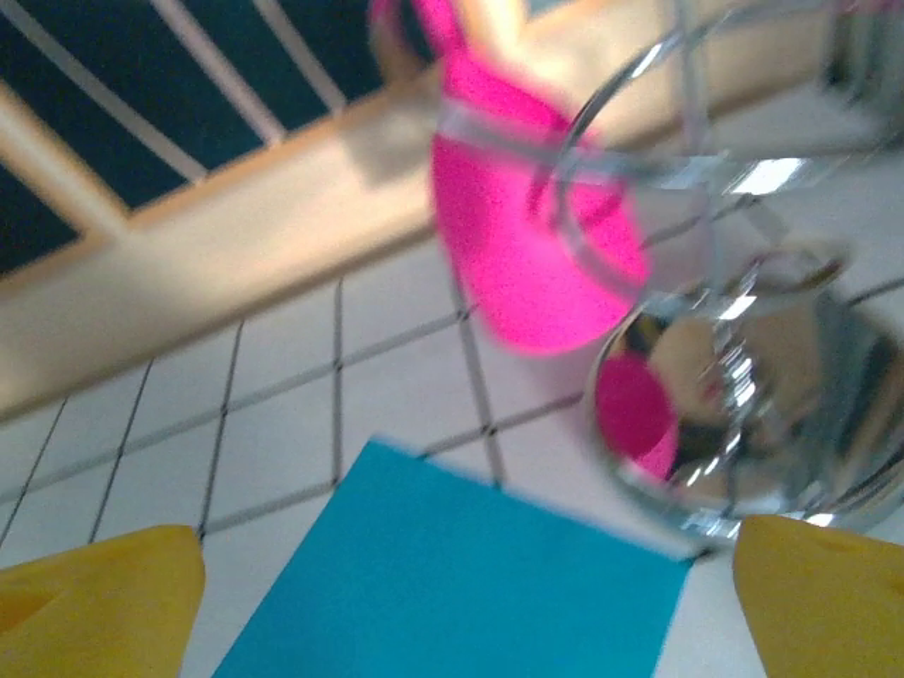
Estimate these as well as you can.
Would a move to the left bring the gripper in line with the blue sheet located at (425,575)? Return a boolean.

True

